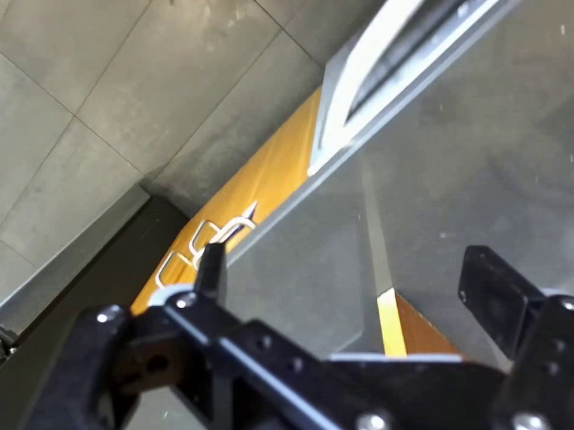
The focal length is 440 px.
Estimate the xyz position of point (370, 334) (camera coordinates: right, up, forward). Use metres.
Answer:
(0.083, -0.120, 0.443)

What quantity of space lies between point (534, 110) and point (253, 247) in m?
0.253

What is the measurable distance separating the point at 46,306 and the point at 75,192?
707mm

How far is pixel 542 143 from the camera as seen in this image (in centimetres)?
34.1

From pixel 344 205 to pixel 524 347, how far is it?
0.293 meters

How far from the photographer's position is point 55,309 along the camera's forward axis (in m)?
0.873

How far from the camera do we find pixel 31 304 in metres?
0.846

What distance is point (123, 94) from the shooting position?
1.294 metres

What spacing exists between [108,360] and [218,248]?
59 mm

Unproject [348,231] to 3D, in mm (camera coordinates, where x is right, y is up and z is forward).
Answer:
(55, -15, 396)

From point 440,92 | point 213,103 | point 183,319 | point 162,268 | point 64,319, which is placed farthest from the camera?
point 213,103

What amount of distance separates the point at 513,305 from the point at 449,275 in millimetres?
284

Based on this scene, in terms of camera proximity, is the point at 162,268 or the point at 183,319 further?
the point at 162,268

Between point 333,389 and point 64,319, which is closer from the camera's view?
point 333,389

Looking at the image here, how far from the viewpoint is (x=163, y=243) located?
1.261 m

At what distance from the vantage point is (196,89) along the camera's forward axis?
1.256m

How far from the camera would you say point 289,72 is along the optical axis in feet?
3.929

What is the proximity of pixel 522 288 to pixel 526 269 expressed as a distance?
0.976 feet

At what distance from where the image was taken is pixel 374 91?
0.422m

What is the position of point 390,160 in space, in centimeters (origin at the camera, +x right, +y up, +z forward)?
(8.4, 4.5, 36.2)

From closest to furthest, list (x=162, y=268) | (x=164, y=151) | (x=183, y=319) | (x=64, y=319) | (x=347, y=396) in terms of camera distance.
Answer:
(x=347, y=396) → (x=183, y=319) → (x=64, y=319) → (x=162, y=268) → (x=164, y=151)

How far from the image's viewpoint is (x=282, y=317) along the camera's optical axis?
449 mm

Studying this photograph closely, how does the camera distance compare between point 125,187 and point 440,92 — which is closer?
point 440,92
